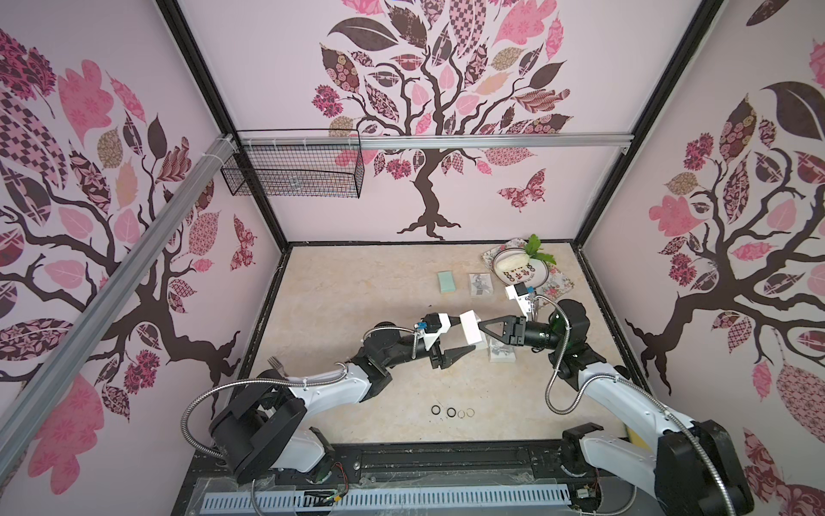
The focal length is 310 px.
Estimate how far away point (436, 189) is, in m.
1.118
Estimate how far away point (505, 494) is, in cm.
71.7
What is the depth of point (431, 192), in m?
1.120
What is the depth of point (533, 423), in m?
0.816
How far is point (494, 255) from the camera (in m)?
1.184
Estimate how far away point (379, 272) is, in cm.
114.4
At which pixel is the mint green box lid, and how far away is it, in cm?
(446, 284), 107.4 cm
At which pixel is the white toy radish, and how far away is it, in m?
(532, 249), 1.161 m
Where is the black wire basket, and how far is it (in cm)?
(307, 163), 96.9 cm
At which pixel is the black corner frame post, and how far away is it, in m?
(630, 156), 0.965 m
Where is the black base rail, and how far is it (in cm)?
(514, 463), 76.3 cm
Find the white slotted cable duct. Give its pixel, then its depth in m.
(511, 494), 0.718 m
